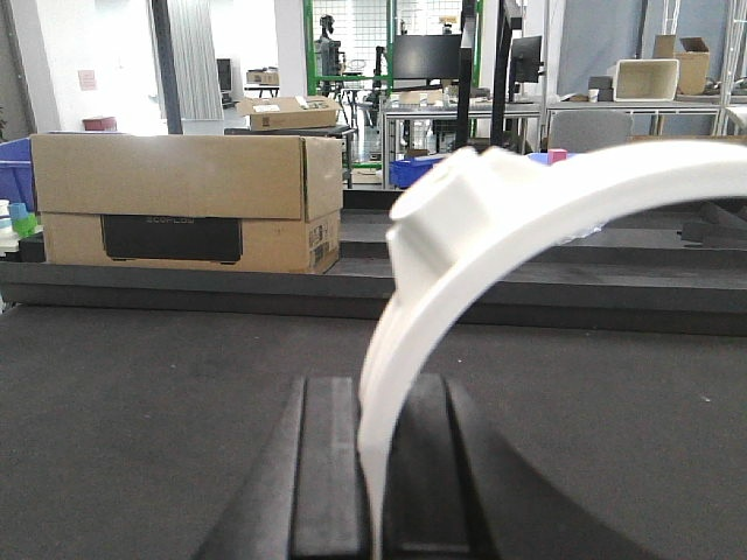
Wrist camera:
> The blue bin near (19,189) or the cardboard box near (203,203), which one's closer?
The cardboard box
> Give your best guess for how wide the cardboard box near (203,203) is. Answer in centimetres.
Approximately 21.7 centimetres
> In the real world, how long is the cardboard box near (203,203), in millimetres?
Approximately 514 millimetres
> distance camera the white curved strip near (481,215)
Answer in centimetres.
Approximately 8.3 centimetres
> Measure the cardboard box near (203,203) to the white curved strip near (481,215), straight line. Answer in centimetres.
Approximately 90.2 centimetres
